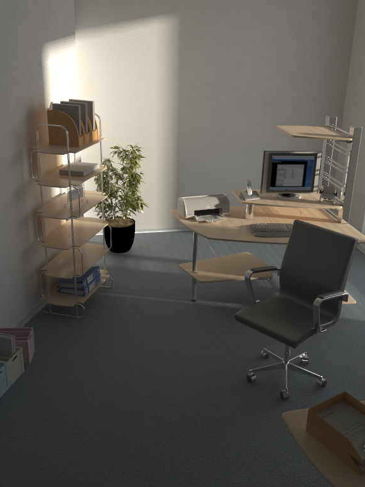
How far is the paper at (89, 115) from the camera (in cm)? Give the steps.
Endpoints: (74, 98), (92, 131)
Real span ≈ 30.1 cm
Apparent span = √((92 − 74)² + (131 − 98)²) = 38 px
Focal length ≈ 560 px
Distance from the camera = focal length × real span / apparent span = 560 × 30.1 / 38 = 443.6 cm
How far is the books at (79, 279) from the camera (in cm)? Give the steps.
Endpoints: (57, 286), (99, 270)
Real span ≈ 38.0 cm
Apparent span = √((99 − 57)² + (286 − 270)²) = 45 px
Distance from the camera = focal length × real span / apparent span = 560 × 38.0 / 45 = 472.9 cm
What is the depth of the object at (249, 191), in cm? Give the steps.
Endpoints: (249, 180), (249, 200)
Real span ≈ 17.5 cm
Apparent span = 200 − 180 = 20 px
Distance from the camera = focal length × real span / apparent span = 560 × 17.5 / 20 = 490.0 cm
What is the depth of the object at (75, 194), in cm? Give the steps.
Endpoints: (64, 204), (87, 198)
Real span ≈ 19.4 cm
Apparent span = √((87 − 64)² + (204 − 198)²) = 24 px
Distance from the camera = focal length × real span / apparent span = 560 × 19.4 / 24 = 452.7 cm
